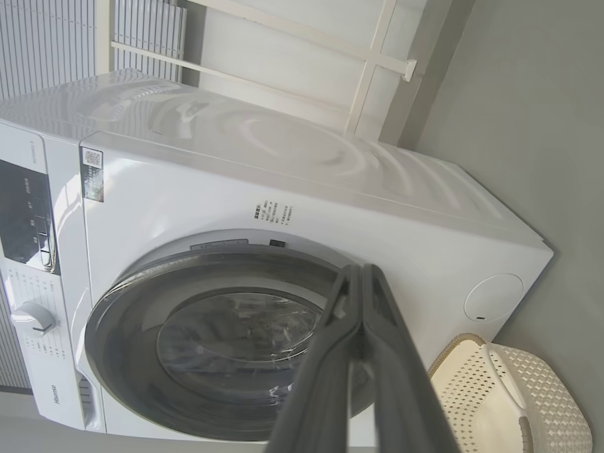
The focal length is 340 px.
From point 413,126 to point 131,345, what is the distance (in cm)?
90.2

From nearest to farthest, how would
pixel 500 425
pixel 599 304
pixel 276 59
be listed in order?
pixel 599 304, pixel 500 425, pixel 276 59

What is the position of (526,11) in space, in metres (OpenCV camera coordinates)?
(0.468, -0.455, 0.628)

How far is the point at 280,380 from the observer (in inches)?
24.42

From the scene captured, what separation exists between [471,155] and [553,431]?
58.2cm

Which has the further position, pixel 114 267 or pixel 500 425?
pixel 500 425

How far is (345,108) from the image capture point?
1129 mm

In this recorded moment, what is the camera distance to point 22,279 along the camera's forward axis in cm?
49.9

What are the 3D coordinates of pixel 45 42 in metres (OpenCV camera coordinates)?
(-0.812, -0.584, 1.129)

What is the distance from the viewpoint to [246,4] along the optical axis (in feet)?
3.27

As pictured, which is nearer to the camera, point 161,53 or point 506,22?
point 506,22

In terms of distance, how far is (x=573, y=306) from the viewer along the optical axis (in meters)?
0.44

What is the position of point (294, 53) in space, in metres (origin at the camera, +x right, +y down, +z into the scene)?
(-0.026, -0.541, 1.048)

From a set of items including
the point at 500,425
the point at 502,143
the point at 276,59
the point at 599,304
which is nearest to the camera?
the point at 599,304

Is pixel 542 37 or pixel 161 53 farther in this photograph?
pixel 161 53

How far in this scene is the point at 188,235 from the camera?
45.0 cm

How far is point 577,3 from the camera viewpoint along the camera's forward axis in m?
0.50

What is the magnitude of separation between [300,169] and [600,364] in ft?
1.57

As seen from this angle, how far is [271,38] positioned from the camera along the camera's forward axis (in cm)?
102.9

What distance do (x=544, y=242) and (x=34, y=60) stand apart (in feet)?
5.00

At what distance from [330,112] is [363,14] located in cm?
31.2

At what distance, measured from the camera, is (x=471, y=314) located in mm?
519

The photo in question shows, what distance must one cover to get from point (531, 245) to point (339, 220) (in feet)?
0.97
